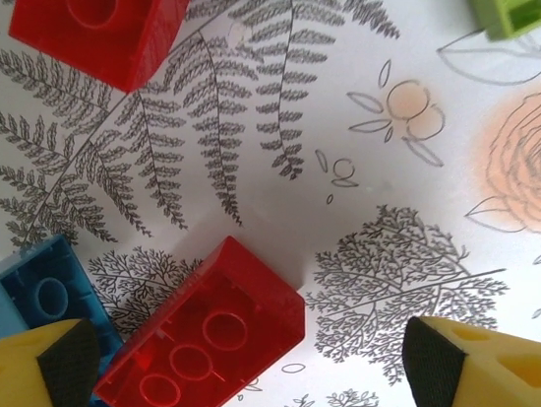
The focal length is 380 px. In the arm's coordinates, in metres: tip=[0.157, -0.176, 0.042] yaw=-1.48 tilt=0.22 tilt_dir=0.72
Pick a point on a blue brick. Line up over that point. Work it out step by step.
Blue brick: pixel (29, 299)
Going straight down, the gripper lands at: (254, 311)
Error right in the image ≈ -0.066 m
Error up in the image ≈ 0.000 m
Image right, in the arm's axes = (cos(yaw), sin(yaw)) = (cos(-1.48), sin(-1.48)) = (0.091, -0.996)
Image up, in the arm's axes = (-sin(yaw), cos(yaw)) = (0.996, 0.091)
Move = error right * image right + error up * image up = -0.066 * (0.091, -0.996) + 0.000 * (0.996, 0.091) = (-0.006, 0.066) m
New position = tip + move = (0.157, -0.176) + (-0.006, 0.066) = (0.151, -0.110) m
Length of the move = sqrt((-0.006)^2 + 0.066^2) = 0.066 m
Lined up to begin with (within 0.02 m)? 0.066 >= 0.02, so no
